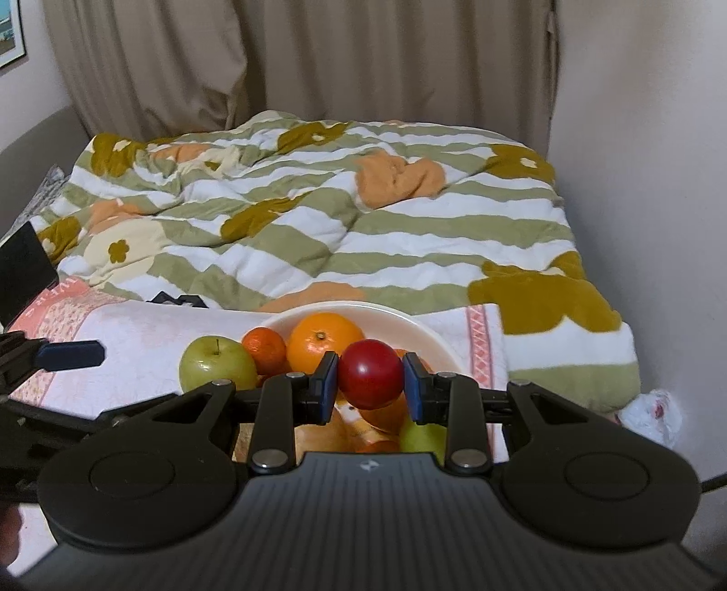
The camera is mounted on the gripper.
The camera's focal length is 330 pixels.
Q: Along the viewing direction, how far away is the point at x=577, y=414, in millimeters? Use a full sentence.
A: The point at x=577, y=414 is at a depth of 69 mm.
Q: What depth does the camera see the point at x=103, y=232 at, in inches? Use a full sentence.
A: The z-distance from the camera to the point at x=103, y=232 is 28 in.
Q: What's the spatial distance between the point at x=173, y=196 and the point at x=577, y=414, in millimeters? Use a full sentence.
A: The vector from the point at x=173, y=196 to the point at x=577, y=414 has a length of 1029 mm.
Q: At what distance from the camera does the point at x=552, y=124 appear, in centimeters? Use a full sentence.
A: From where the picture was taken, the point at x=552, y=124 is about 97 cm away.
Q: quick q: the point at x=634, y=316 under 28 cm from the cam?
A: nope
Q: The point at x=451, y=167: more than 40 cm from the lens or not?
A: yep
